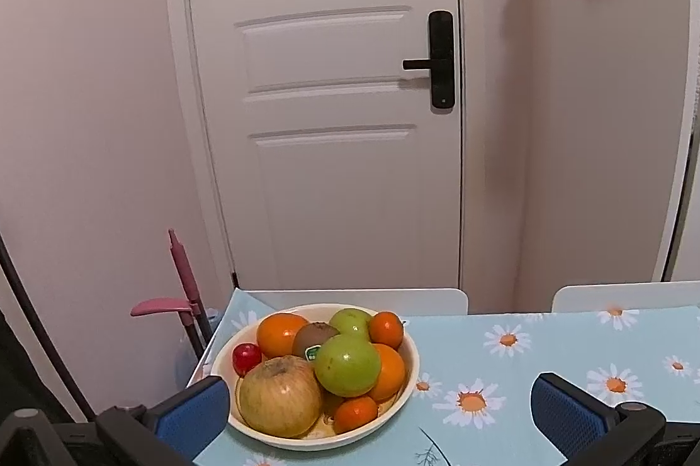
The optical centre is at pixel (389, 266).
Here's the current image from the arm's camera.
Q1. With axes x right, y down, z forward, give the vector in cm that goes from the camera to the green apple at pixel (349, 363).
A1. (-2.5, 7.2, 37.0)

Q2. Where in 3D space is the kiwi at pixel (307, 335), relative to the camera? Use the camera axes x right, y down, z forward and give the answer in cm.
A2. (-6.7, 5.8, 43.1)

